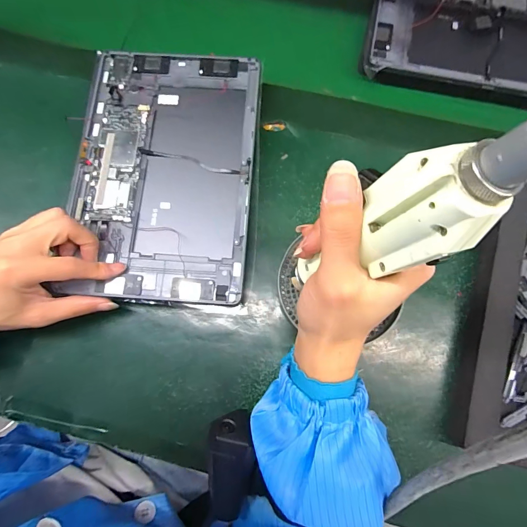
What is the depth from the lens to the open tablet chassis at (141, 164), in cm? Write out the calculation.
Opposite edges: (153, 53), (155, 304)
Real size parallel to the image plane: about 24.1 cm
Size in pixels = sqrt((155 - 153)^2 + (304 - 53)^2) = 251 px
Focal length: about 330 px
Distance = focal length * real size / size in pixels = 330 * 24.1 / 251 = 31.7 cm
